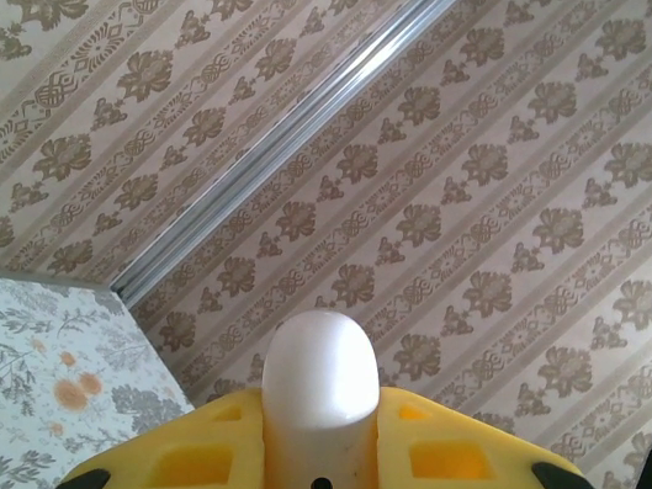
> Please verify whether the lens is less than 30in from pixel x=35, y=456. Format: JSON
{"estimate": true}
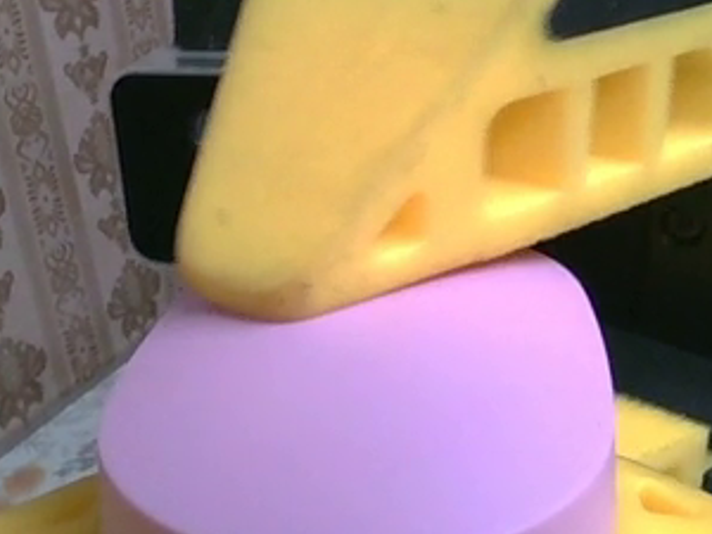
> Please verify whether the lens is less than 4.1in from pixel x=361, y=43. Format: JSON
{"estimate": true}
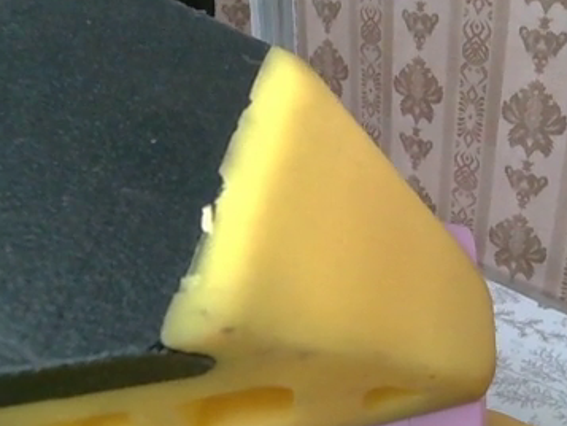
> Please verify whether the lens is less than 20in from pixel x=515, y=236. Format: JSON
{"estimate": false}
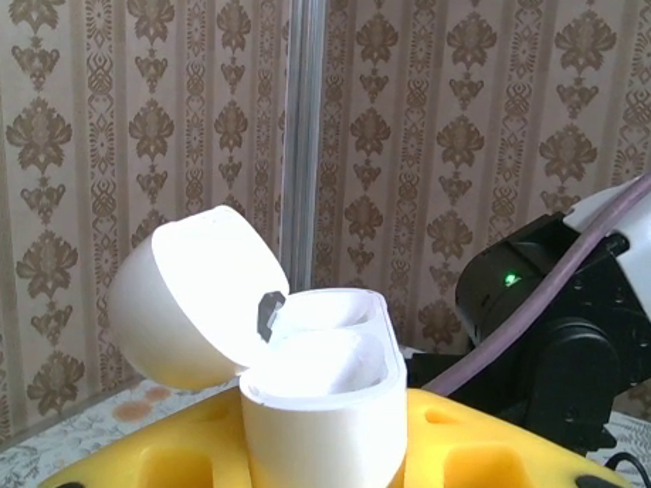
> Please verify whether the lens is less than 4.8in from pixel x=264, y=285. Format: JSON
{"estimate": true}
